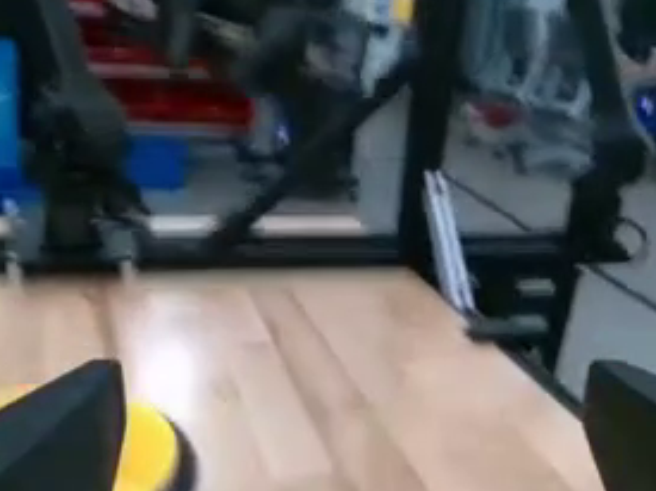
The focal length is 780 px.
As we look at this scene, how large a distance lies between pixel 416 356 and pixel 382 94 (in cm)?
30.3

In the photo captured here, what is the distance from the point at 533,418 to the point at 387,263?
330 mm

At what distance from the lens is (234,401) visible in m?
0.563

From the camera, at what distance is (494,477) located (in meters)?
0.509

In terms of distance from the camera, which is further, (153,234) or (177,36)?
(153,234)

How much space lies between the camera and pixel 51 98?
0.708m

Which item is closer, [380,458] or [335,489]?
[335,489]

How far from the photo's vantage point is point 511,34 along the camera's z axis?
4.497 meters

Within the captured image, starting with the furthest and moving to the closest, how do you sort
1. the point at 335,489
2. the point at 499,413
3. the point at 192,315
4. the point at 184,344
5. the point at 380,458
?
the point at 192,315 → the point at 184,344 → the point at 499,413 → the point at 380,458 → the point at 335,489

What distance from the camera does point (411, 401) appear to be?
0.595 m

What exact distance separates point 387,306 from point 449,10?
30.5 centimetres

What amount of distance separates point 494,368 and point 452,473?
0.581 feet

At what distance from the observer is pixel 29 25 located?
0.707m

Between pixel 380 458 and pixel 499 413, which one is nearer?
pixel 380 458

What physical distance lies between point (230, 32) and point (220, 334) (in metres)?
0.270

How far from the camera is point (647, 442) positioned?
93mm

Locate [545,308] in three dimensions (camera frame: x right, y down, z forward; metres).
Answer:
(0.260, 0.077, 0.942)

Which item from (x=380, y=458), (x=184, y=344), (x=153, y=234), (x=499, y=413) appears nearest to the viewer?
(x=380, y=458)

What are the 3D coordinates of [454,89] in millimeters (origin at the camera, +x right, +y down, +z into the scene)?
(134, -167, 839)

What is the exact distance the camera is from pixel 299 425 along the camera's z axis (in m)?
0.541

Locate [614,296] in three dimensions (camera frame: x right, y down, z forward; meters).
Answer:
(1.179, 0.215, 3.245)

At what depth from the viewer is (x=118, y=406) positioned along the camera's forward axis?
102 mm

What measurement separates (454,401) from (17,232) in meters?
0.473
